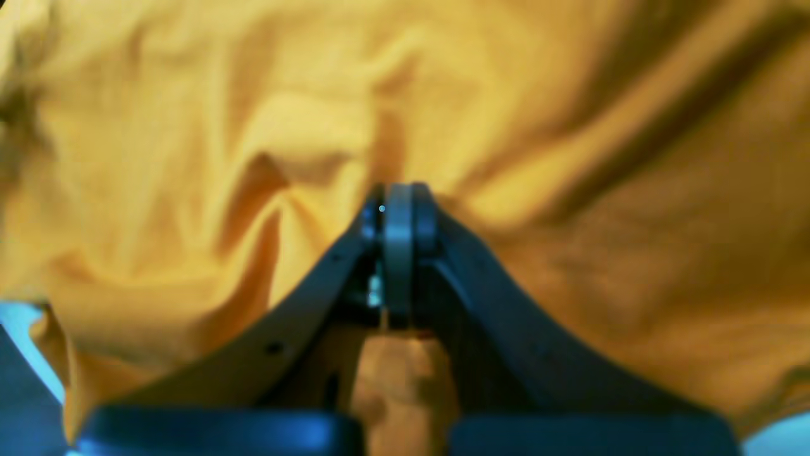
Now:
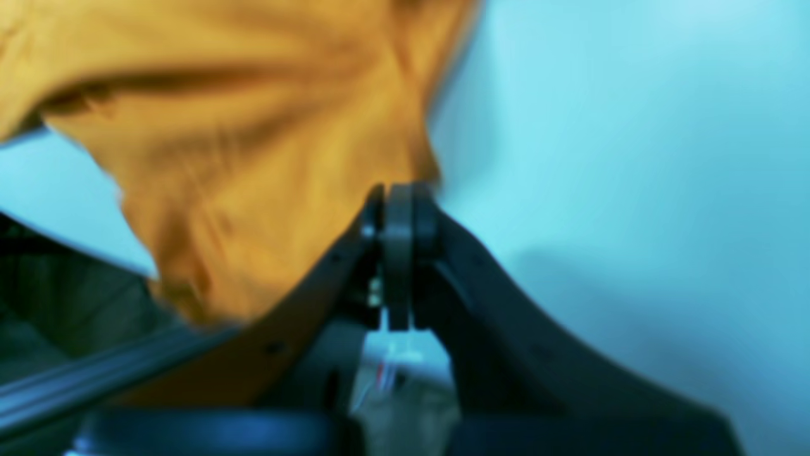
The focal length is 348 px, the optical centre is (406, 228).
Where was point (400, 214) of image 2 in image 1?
on the gripper
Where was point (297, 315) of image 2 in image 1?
on the gripper
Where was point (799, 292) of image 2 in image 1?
out of view
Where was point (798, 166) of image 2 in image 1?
out of view
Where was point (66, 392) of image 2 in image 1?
out of view
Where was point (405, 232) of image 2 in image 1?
moved
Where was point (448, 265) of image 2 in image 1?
on the gripper
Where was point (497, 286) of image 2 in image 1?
on the gripper
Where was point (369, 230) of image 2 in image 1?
on the gripper
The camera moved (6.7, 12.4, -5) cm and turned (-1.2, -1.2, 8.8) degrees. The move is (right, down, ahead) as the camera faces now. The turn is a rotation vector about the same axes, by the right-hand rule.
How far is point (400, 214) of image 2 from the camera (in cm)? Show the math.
Match in image 1: it moves with the camera, so can't triangulate
Depth by eye ~ 9.3 cm
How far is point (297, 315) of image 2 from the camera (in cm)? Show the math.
Match in image 1: it moves with the camera, so can't triangulate
Depth by eye ~ 6.6 cm
